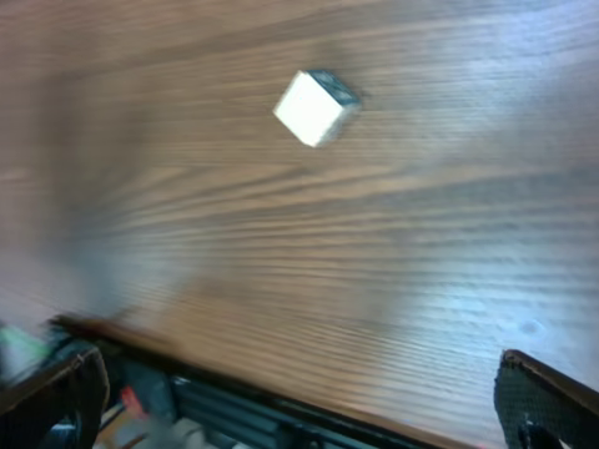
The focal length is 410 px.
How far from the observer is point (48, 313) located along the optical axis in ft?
1.838

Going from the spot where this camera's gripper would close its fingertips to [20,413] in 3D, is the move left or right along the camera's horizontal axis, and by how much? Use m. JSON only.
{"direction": "left", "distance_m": 0.046}

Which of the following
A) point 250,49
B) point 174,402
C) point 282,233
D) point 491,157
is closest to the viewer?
point 491,157

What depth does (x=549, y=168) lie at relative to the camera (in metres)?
0.200

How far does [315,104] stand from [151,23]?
0.166 m

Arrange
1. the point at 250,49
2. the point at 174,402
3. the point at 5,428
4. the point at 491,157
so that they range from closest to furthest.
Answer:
the point at 5,428, the point at 491,157, the point at 250,49, the point at 174,402

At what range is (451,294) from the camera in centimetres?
24.9

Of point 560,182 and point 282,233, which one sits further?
point 282,233

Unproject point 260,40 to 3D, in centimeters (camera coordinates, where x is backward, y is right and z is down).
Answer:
(-25.8, -2.5, -11.8)

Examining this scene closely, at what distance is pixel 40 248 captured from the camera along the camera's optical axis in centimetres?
50.8

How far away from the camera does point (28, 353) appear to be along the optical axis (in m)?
0.640

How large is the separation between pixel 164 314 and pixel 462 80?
13.62 inches

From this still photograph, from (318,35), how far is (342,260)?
144 mm

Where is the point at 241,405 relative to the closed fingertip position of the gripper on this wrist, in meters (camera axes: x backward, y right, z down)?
(-0.270, -0.052, 0.129)

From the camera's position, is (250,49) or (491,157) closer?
(491,157)

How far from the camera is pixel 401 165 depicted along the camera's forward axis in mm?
238

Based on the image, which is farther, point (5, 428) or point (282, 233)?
point (282, 233)

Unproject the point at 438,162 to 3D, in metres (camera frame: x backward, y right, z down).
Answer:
(-0.227, 0.078, -0.035)

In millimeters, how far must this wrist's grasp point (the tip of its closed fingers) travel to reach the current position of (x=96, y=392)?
46

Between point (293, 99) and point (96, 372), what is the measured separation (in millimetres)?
176

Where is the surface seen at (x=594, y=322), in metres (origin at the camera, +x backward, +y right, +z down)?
(-0.212, 0.156, 0.052)

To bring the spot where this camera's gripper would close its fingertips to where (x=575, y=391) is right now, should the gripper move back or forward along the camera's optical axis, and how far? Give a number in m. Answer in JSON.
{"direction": "back", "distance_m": 0.024}

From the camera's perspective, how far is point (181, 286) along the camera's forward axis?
1.257 ft

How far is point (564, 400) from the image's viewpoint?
7.1 cm

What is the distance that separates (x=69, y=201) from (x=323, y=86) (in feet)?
1.138

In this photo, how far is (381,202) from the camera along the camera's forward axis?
0.829 ft

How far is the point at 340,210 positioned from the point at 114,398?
382mm
